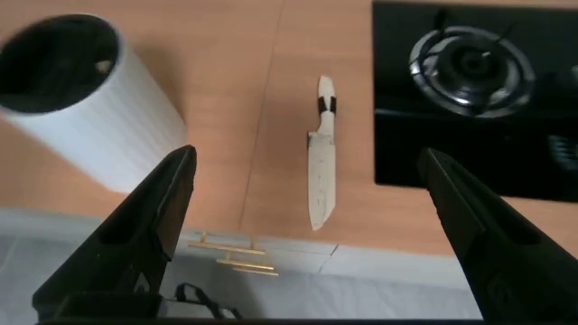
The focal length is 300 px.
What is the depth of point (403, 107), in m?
0.51
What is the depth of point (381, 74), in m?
0.55
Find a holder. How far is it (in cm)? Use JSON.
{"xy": [86, 107], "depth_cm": 28.5}
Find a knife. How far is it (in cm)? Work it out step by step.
Pixel: (321, 181)
Opposite edges: (308, 153), (335, 153)
Span in the image = 335 − 308 = 27 px
Physical span ≈ 4.2 cm
Distance from the camera = focal length × physical span ÷ span in the image = 300 × 4.2 ÷ 27 = 46.7 cm
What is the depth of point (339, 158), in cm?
47.0
